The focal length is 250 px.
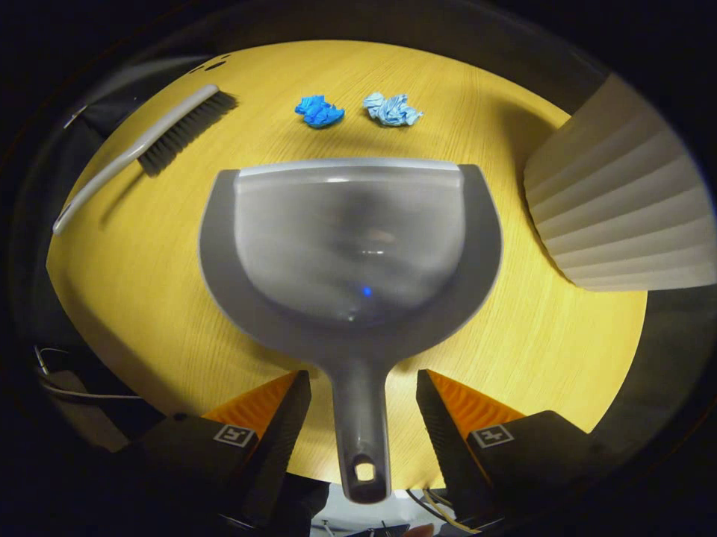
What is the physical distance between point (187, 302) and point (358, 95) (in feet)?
0.995

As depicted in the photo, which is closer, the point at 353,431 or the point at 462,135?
the point at 353,431

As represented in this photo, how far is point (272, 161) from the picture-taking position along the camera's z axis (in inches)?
7.38

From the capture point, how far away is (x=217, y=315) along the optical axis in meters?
0.163

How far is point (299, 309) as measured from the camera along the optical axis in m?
0.162

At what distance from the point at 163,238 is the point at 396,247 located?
21.5 cm

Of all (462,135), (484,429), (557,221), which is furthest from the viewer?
(462,135)

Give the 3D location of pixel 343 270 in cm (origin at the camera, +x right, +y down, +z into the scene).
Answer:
(-1.0, 0.1, 16.8)

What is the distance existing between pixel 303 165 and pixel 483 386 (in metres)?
0.253

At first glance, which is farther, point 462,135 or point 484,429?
point 462,135

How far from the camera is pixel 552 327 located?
172 millimetres

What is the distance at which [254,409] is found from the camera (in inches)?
3.46

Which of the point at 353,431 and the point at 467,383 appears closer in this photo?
the point at 353,431

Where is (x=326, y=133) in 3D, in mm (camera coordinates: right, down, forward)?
(-31, -147, 195)

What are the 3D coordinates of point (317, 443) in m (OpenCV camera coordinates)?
(-0.035, 0.167, 0.148)

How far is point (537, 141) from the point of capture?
215 mm

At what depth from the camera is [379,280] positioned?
0.167 meters

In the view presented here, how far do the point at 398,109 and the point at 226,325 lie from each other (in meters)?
0.265

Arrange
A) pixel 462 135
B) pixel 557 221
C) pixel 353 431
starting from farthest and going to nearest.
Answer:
pixel 462 135 → pixel 557 221 → pixel 353 431

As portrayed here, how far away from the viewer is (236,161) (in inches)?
7.34

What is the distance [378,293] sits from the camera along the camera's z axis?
6.53 inches

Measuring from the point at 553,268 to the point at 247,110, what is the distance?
393mm

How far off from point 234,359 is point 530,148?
0.415 meters
